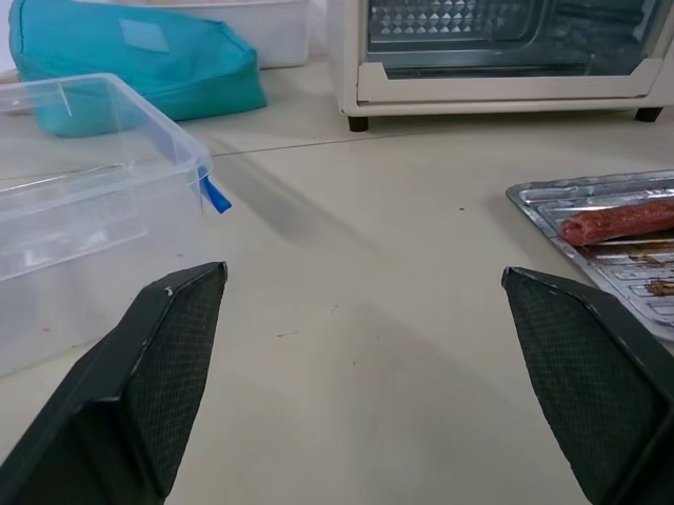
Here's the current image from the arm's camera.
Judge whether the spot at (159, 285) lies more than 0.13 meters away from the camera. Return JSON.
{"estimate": false}
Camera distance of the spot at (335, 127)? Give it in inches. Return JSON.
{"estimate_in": 14.6}
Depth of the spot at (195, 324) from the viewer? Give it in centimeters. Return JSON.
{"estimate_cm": 8.2}
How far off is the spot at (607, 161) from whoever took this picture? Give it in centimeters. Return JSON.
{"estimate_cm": 31.4}
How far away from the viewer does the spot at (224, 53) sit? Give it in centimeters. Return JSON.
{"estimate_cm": 41.5}
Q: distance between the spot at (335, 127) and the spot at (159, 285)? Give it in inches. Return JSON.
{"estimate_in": 12.5}
